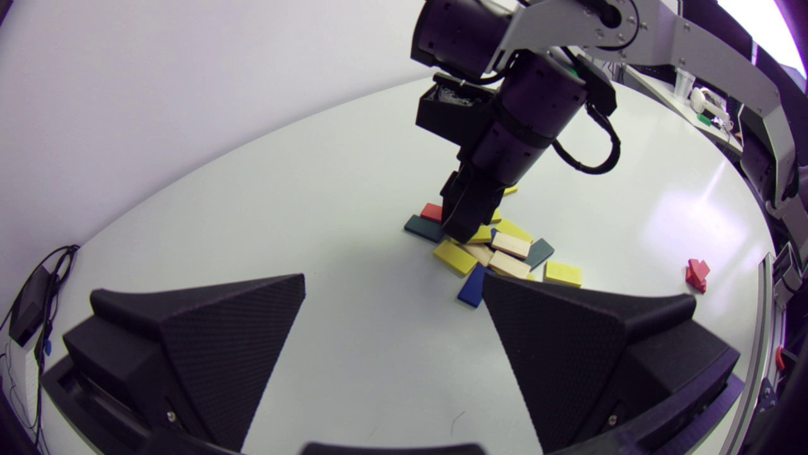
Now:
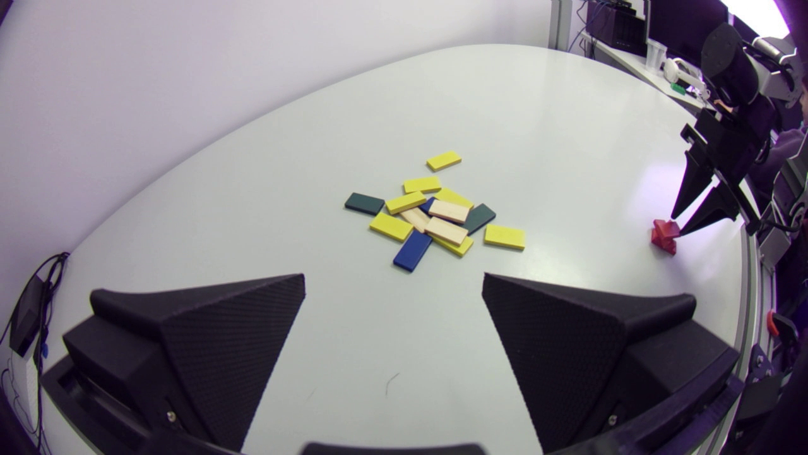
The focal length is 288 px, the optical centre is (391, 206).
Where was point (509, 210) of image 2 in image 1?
[565, 247]
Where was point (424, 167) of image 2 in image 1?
hidden
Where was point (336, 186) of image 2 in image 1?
[390, 208]
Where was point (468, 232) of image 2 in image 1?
[530, 268]
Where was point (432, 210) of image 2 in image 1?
[494, 243]
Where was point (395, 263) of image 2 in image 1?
[459, 298]
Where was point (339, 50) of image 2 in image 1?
[382, 58]
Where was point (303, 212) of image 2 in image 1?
[355, 235]
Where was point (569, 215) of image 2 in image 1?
[617, 253]
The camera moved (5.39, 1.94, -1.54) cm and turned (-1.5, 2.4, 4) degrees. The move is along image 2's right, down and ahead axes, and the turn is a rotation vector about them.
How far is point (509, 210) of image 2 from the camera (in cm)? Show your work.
Match in image 1: (565, 247)
Lens distortion: too large to triangulate
Depth ~ 29.9 cm
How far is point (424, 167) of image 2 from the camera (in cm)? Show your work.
Match in image 1: hidden, so can't triangulate
Depth ~ 36.5 cm
